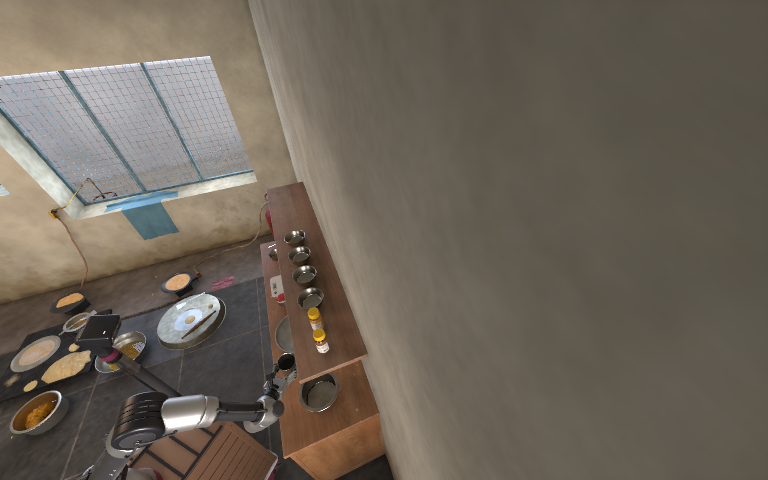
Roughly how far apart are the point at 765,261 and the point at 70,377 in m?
3.447

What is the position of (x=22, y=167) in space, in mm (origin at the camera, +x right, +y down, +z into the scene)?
(-2892, -580, 2251)

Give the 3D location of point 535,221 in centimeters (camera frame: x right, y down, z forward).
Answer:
(6.6, -0.8, 12.3)

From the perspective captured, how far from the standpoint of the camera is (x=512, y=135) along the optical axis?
0.399ft

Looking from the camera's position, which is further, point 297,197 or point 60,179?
point 60,179

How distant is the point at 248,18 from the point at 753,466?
303.7cm

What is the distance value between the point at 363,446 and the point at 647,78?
1.843 meters

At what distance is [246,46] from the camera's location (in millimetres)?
2317

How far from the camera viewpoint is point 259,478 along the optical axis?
154.0cm

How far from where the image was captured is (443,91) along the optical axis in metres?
0.159

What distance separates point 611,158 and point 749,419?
0.078 meters

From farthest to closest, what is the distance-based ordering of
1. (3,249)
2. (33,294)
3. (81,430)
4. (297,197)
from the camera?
1. (33,294)
2. (3,249)
3. (81,430)
4. (297,197)

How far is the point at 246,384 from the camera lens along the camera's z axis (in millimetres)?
2138

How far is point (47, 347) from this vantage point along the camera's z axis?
2363mm

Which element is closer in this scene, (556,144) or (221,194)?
(556,144)

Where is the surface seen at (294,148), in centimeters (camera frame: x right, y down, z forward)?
(-56.7, -57.9, 178.2)

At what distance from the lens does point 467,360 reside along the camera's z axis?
9.03 inches

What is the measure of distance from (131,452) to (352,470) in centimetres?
139.2

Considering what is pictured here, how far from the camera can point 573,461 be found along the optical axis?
143 millimetres

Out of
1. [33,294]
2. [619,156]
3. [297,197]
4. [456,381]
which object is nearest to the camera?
[619,156]

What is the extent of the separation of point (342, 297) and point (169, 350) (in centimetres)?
214.6

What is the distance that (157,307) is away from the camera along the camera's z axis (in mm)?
2708

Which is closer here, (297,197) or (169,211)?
(297,197)
